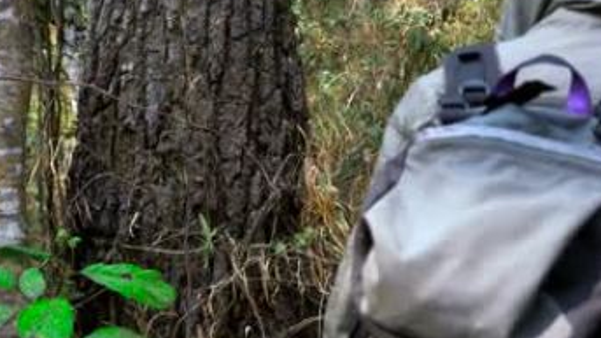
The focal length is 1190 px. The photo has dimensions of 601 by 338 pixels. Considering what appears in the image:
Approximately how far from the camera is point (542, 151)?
2082mm

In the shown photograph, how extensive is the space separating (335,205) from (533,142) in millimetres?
2589

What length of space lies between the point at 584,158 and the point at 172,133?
266 cm

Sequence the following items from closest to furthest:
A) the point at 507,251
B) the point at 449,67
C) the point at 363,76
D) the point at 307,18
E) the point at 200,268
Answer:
the point at 507,251 < the point at 449,67 < the point at 200,268 < the point at 363,76 < the point at 307,18

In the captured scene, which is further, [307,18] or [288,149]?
[307,18]

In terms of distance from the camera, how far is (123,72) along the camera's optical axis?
4630 mm

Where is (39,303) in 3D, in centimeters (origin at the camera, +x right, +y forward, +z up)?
(-73, 330, -38)

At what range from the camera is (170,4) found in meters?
4.61

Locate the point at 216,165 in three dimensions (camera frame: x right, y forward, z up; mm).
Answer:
(-321, 4536, 13)

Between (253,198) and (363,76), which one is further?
(363,76)

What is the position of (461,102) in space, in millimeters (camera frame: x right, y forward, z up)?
(301, 2256, 125)

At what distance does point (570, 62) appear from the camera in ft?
7.71

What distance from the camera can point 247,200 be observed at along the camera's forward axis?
14.9 ft

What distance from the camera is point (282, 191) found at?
4.58 m

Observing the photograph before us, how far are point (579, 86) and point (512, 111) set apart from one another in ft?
0.45

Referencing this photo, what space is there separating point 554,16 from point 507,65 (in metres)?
0.18

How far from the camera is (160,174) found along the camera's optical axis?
4.53 meters

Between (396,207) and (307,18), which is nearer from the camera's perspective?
(396,207)

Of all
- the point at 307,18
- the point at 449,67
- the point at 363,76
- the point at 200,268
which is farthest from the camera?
the point at 307,18

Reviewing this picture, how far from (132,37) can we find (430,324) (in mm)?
2882

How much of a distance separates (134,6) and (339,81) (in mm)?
2651

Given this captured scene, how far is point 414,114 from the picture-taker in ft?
8.07

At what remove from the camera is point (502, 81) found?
2.21 metres
